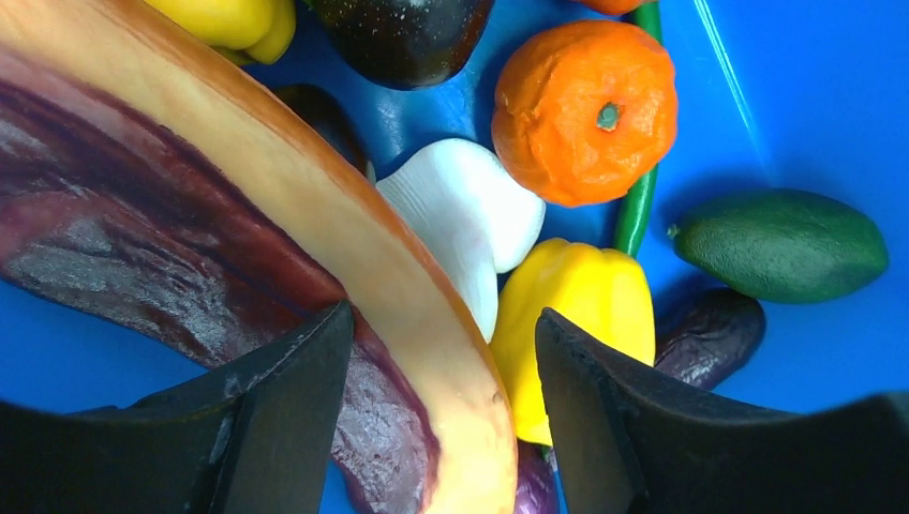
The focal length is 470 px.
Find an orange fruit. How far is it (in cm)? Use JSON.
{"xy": [585, 115], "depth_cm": 16.1}
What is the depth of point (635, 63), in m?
0.157
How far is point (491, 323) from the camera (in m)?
0.199
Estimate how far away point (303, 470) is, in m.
0.105
